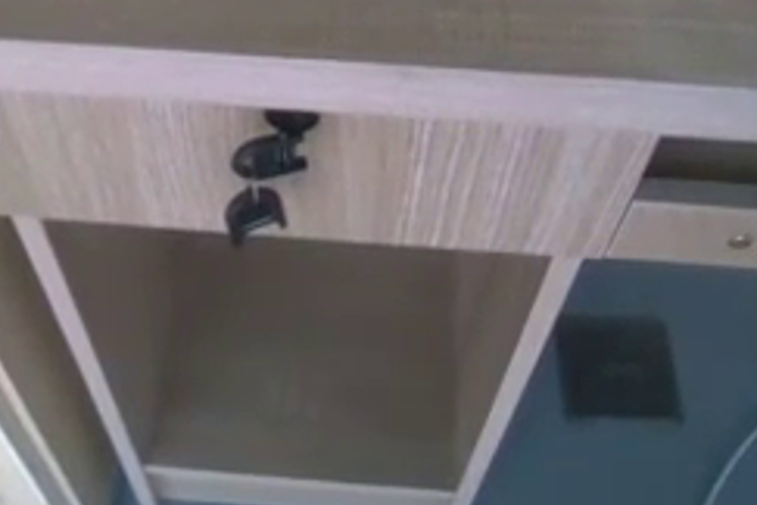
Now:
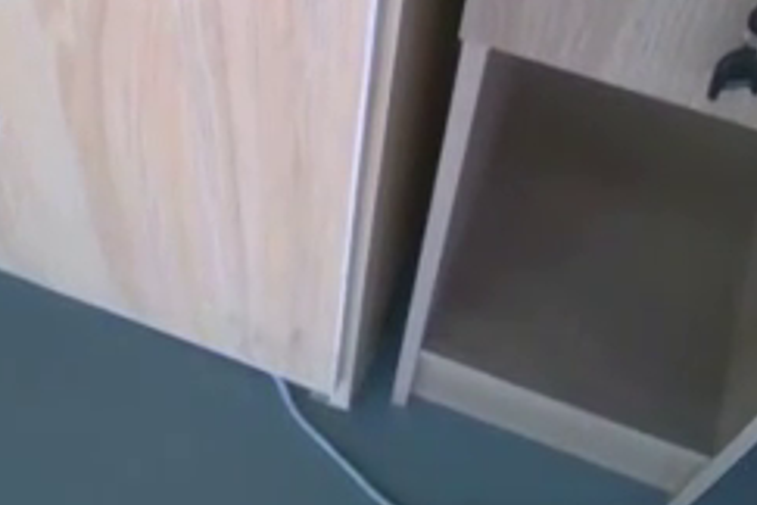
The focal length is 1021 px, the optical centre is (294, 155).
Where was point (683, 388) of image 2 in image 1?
[413, 427]
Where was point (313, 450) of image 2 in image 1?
out of view
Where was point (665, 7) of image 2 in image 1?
[164, 153]
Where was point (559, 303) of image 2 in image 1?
[277, 372]
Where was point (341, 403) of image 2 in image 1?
out of view
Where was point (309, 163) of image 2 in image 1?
out of view
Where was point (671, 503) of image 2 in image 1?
out of view
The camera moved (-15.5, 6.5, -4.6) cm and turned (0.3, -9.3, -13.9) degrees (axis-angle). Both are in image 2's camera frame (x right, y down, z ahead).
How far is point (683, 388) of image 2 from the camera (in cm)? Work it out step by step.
Match in image 1: (413, 427)
Lens distortion: small
With the camera's turn undone = (413, 427) rotated by (-0.3, 9.3, 13.9) degrees = (512, 482)
Shift in x = 512 - 683 = -171 px
Pixels from centre = 512 - 294 = 218 px
Depth = (focal length * move right - pixels from centre * move ahead) / shift = (1021 * (-15.5) - 218 * (-4.6)) / (-171) = (-15825.5 - (-1002.8)) / (-171) = -14822.7 / (-171) = 86.7 cm
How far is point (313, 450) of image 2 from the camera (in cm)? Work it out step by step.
Match in image 1: out of view, so can't triangulate
Estimated depth: about 95.2 cm
